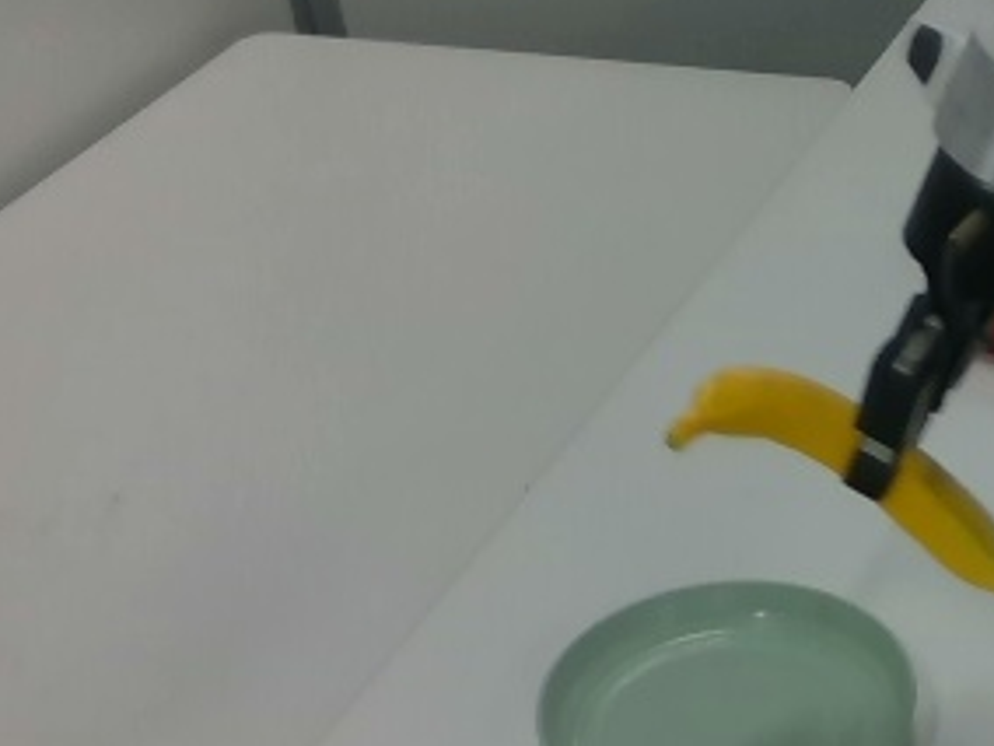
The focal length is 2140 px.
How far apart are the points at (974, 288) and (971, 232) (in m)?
0.027
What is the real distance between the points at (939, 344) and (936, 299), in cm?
2.1
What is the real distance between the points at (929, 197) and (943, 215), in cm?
1.2
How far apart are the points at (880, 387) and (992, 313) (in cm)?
7.5
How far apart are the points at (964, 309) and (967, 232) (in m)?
0.039
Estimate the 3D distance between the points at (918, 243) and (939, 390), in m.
0.074
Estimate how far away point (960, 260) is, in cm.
94.3
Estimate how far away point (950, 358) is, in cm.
98.5
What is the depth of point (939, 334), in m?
0.958
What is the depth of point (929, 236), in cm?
94.8
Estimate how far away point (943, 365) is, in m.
0.990
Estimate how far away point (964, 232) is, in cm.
93.7
